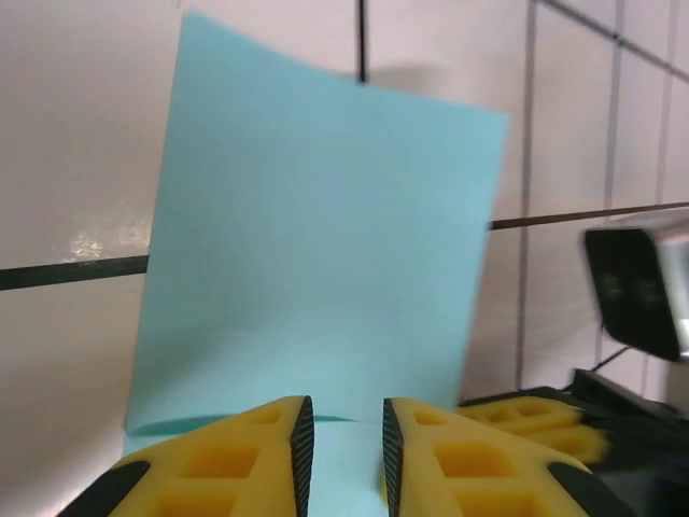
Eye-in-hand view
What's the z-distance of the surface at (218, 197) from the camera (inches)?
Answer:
4.1 in
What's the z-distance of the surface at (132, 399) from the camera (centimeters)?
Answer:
9.7 cm
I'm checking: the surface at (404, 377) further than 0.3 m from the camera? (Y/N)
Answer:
N
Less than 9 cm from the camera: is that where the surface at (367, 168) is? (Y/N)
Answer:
N
